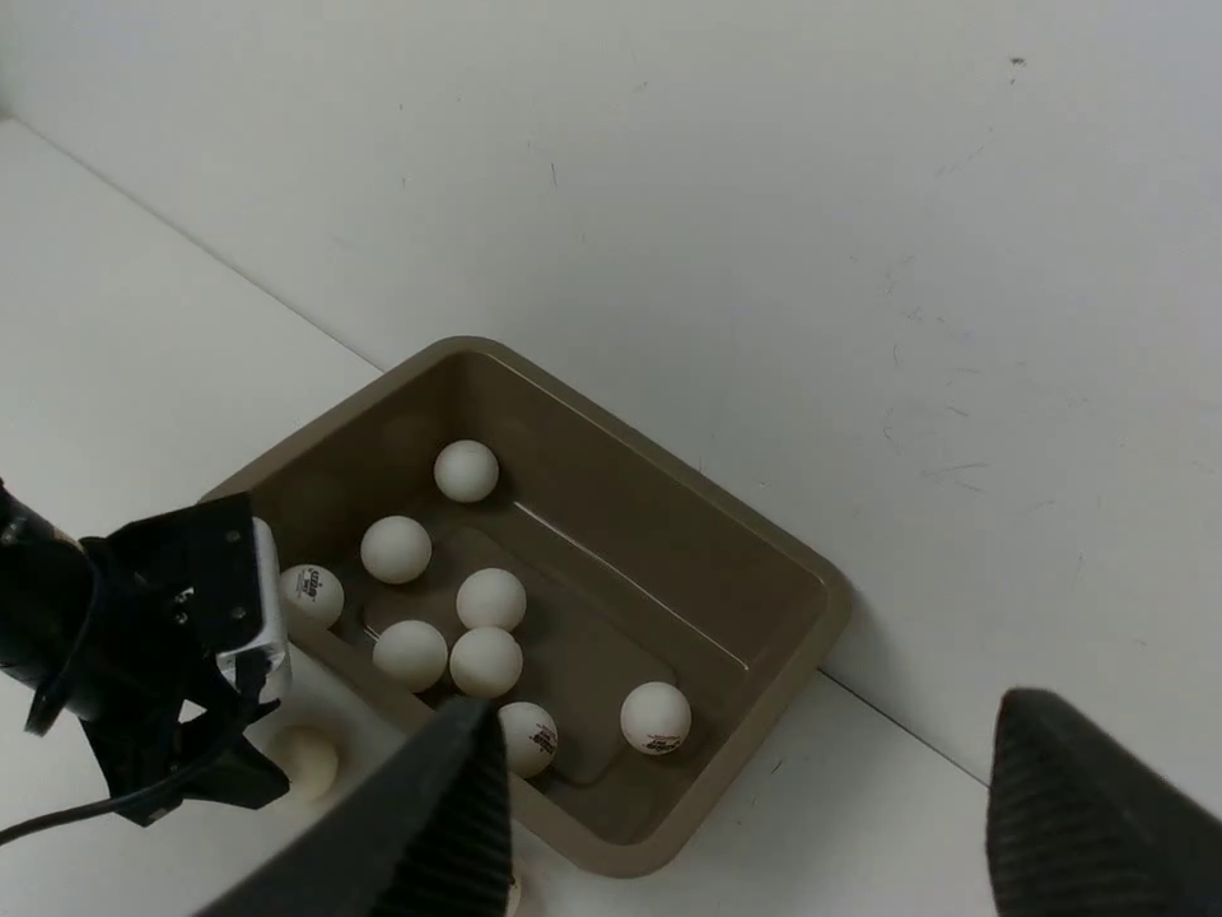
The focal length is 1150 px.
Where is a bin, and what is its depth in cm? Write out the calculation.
Pixel: (822, 597)
Edges: (314, 420), (753, 753)
Apparent size = √((753 − 314)² + (753 − 420)²) = 551 px
Actual size ≈ 31.2 cm
Distance from the camera = focal length × actual size / apparent size = 1150 × 31.2 / 551 = 65.1 cm
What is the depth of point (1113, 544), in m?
0.551
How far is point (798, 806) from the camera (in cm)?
66.3
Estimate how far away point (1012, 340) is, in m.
0.518
